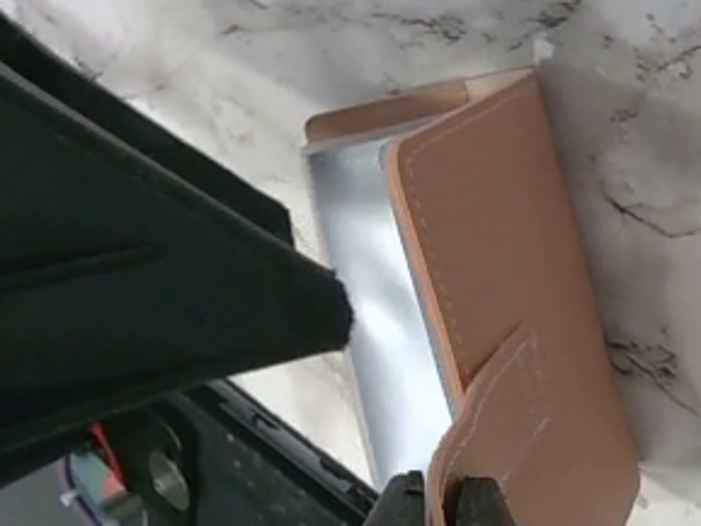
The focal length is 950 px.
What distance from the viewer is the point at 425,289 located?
158 mm

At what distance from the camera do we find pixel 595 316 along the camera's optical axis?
0.226 metres

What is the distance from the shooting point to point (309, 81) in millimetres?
284

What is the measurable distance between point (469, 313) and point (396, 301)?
7.1 centimetres

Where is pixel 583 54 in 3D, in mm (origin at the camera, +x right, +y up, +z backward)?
(51, 46, -209)

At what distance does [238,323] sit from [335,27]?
0.414 feet

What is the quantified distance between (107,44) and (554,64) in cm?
19.9

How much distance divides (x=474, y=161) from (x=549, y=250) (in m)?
0.036

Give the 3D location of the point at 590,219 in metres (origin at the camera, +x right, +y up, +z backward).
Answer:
(0.057, 0.010, -0.223)

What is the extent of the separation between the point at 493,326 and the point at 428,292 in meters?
0.021

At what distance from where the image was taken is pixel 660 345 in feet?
0.720

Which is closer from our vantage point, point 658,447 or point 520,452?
point 520,452

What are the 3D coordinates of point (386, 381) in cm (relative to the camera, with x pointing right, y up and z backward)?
(1.0, -3.1, -24.6)

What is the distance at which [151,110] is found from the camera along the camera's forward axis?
35.7cm

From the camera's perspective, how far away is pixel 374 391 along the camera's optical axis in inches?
9.89

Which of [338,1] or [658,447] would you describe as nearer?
[658,447]

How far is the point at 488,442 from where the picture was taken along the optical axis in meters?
0.156

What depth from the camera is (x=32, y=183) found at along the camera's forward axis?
0.502 feet

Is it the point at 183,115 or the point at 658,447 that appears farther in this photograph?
the point at 183,115

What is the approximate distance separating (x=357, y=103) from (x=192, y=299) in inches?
4.83

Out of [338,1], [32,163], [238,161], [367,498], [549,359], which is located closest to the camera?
[32,163]

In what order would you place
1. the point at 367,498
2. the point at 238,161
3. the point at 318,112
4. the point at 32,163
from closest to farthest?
1. the point at 32,163
2. the point at 318,112
3. the point at 238,161
4. the point at 367,498

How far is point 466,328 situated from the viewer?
164 mm
